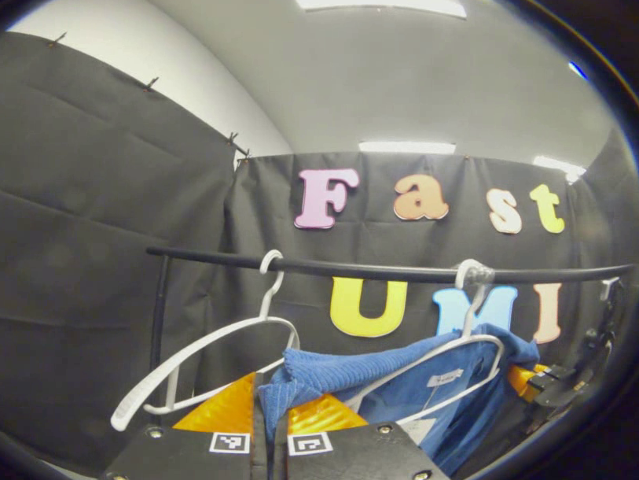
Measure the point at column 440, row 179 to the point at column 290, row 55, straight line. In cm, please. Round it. 186 cm
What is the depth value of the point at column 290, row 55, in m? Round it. 1.67 m
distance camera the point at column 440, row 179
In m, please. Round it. 0.99 m
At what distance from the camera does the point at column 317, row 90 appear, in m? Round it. 2.14 m
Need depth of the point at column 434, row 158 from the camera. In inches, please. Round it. 41 in
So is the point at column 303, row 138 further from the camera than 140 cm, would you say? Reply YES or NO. YES
